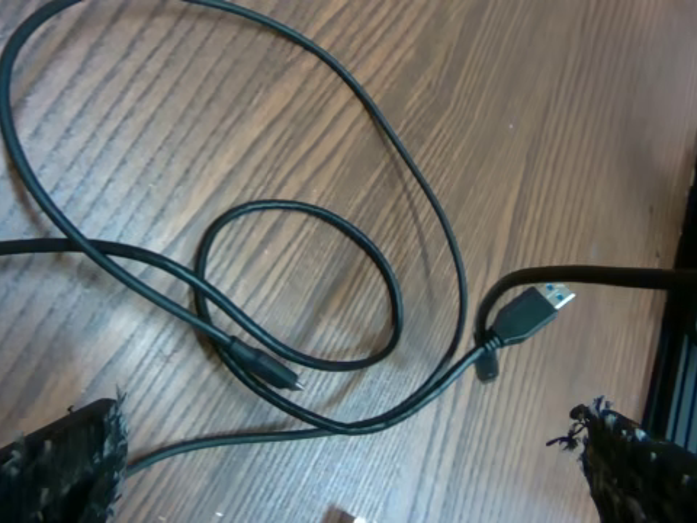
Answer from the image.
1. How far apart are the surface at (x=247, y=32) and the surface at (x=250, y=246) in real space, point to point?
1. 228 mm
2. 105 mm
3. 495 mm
2
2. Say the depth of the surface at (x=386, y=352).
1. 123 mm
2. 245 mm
2
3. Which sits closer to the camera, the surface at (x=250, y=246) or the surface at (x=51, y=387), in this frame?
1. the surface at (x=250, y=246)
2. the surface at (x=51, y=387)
2
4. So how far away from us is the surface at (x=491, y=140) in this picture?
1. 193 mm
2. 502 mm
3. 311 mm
3
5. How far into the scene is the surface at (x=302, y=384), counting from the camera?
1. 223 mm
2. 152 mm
1
